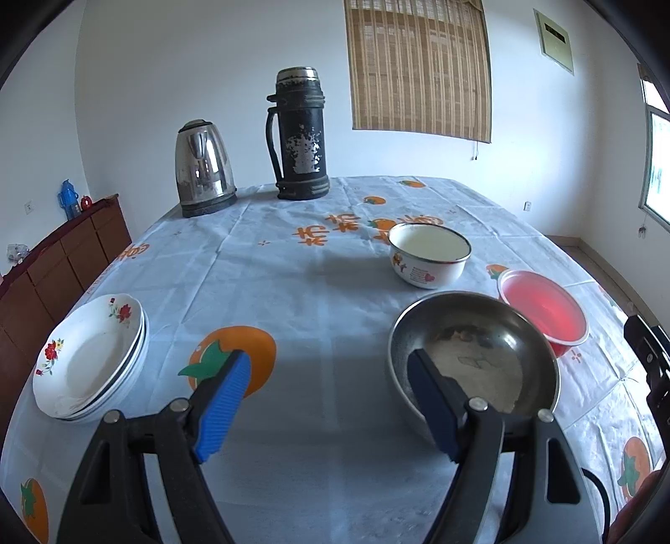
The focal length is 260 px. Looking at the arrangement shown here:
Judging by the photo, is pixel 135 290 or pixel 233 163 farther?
pixel 233 163

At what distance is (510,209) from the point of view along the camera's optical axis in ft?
6.282

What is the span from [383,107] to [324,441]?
2.005 metres

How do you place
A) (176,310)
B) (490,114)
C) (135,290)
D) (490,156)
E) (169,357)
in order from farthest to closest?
1. (490,156)
2. (490,114)
3. (135,290)
4. (176,310)
5. (169,357)

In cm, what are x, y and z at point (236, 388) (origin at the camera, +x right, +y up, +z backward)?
(-3.8, -4.2, -9.6)

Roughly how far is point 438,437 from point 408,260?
22.1 centimetres

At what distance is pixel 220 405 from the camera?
0.259ft

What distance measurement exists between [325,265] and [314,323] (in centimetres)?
10.8

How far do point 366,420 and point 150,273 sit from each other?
1.304 ft

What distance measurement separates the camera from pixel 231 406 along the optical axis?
0.088 m

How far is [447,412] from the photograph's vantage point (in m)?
0.071

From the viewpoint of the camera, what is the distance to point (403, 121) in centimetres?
156.7

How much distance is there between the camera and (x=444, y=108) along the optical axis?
4.822 ft

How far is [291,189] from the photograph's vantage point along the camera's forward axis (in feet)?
1.915

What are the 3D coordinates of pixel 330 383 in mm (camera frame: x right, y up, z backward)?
(3, -79, -199)

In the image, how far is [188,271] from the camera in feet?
1.158

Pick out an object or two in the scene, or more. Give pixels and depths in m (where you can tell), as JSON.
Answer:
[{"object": "steel kettle", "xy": [202, 169], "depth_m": 0.533}, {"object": "steel bowl", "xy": [475, 355], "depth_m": 0.168}, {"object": "red plastic bowl", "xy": [542, 311], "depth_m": 0.216}, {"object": "white enamel bowl", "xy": [429, 255]}, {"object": "wooden sideboard", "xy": [63, 259]}, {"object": "black thermos", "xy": [299, 136], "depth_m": 0.504}]
